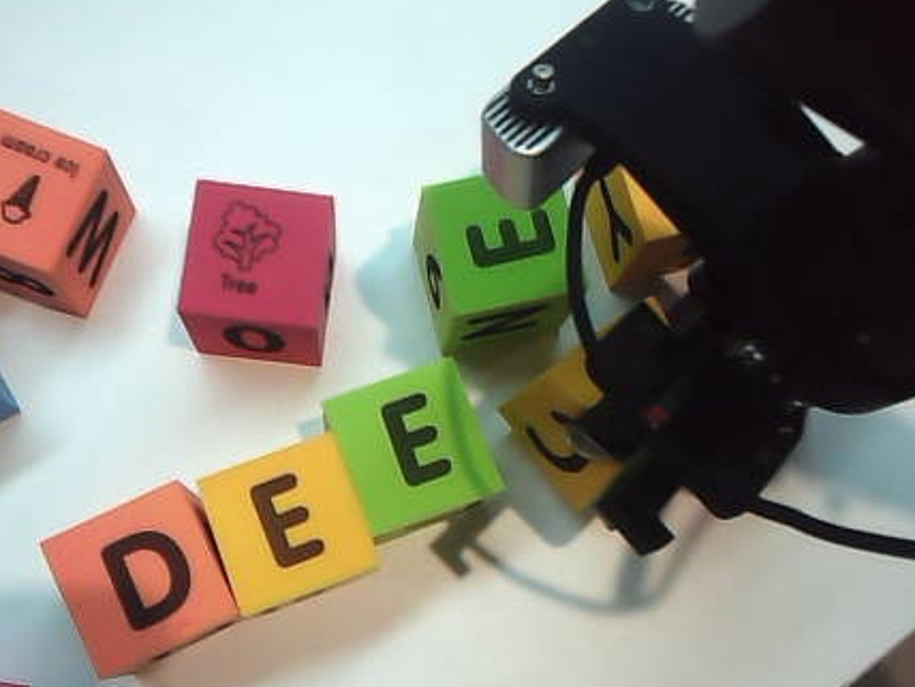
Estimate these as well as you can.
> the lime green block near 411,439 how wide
0.048 m.
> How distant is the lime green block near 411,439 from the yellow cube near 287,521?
0.051 m.
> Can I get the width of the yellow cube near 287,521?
0.050 m.
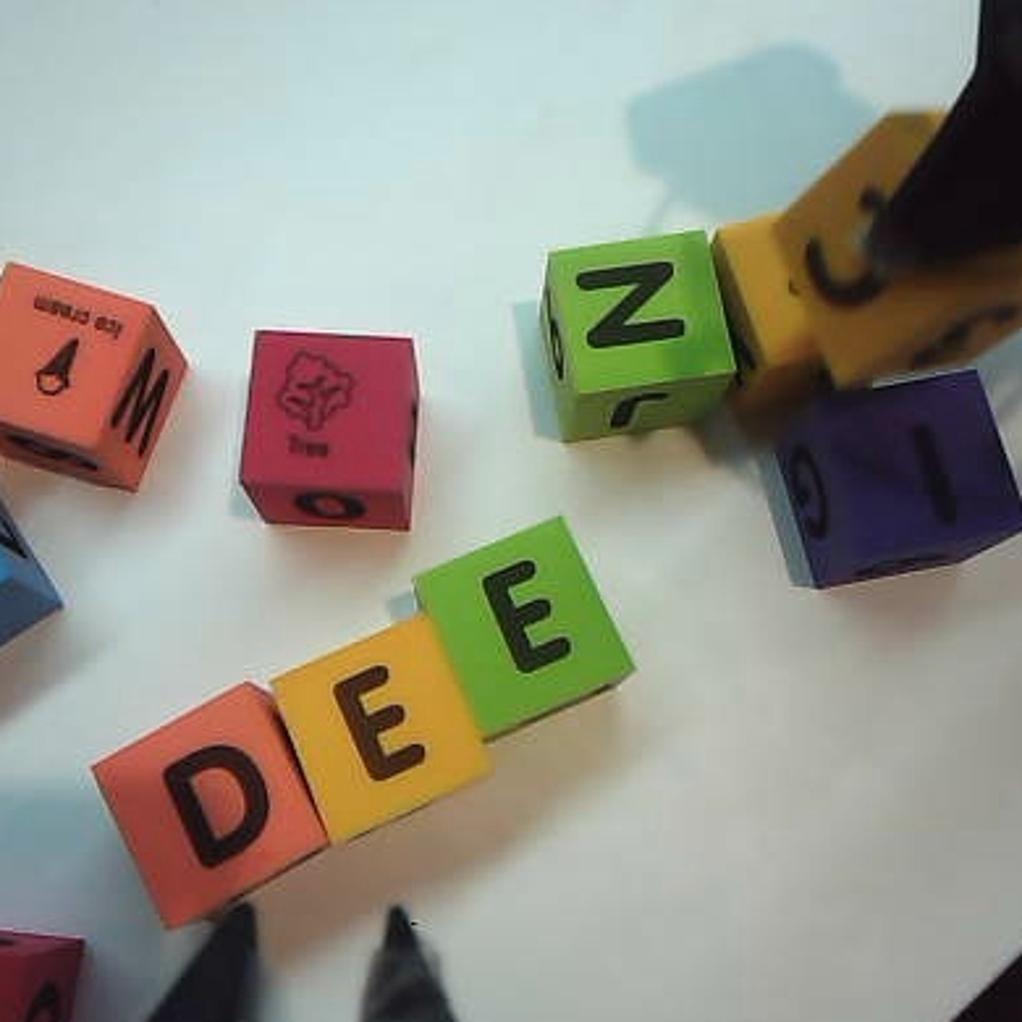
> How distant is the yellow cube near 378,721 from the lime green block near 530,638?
0.050 m.
